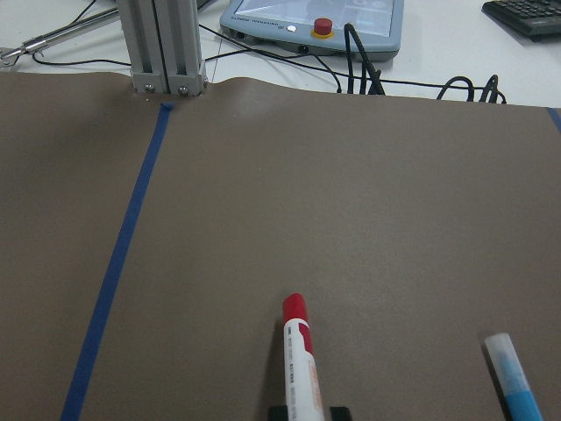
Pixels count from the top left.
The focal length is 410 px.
(1) Please determine how far apart point (429, 169) and point (450, 193) are.
A. 1.6 centimeters
B. 3.0 centimeters
Solution: B
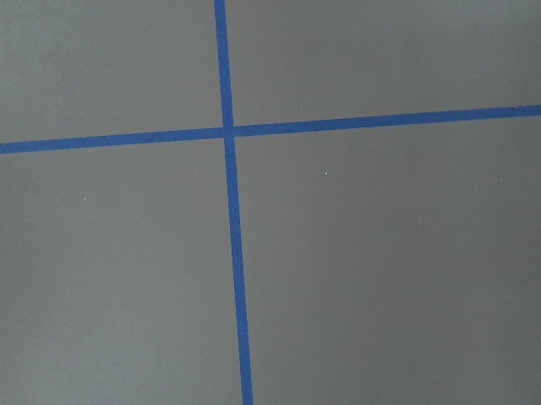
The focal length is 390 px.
(2) Please determine how far apart point (305, 253) and point (74, 299) are.
A. 13.5 centimeters
B. 22.7 centimeters
C. 8.1 centimeters
Solution: B
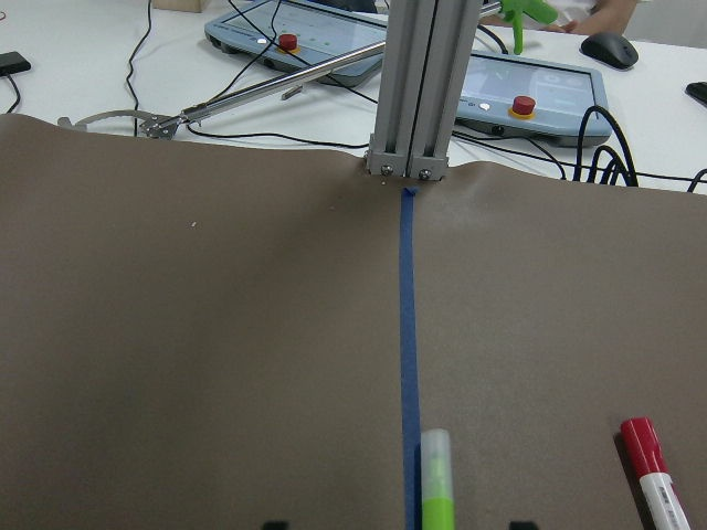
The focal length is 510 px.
(3) Please determine how far apart point (71, 505) and point (181, 435) are.
A. 5.7 centimeters
B. 12.3 centimeters
C. 26.7 centimeters
D. 57.8 centimeters
Solution: A
